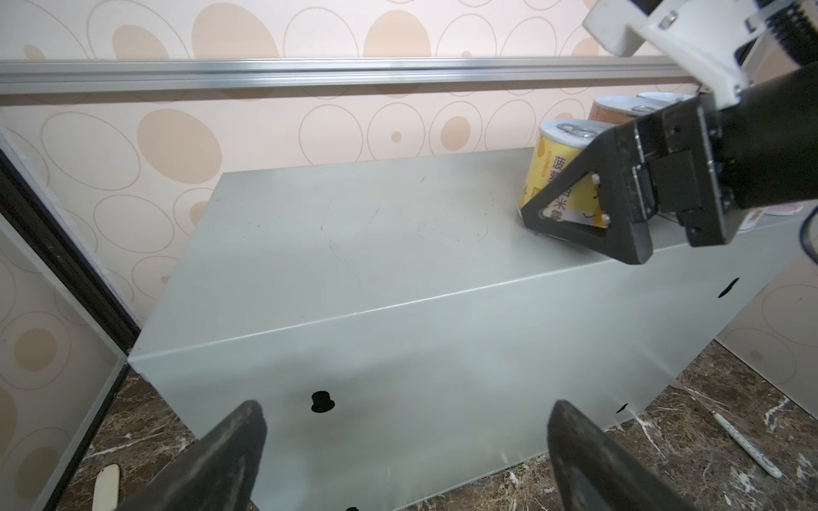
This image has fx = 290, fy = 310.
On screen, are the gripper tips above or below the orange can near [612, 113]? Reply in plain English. The gripper tips appear below the orange can near [612, 113] in the photo.
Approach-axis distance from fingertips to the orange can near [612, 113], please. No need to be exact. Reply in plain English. Depth-wise, along the approach, the orange can near [612, 113] lies in front of the fingers by 23 cm.
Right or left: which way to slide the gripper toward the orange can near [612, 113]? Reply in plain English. To reach the orange can near [612, 113], the hand has to go right.
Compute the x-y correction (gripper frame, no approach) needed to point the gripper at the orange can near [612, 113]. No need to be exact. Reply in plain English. In gripper coordinates, pointing the fingers straight at the orange can near [612, 113] calls for a shift of 20 cm right and 8 cm up.
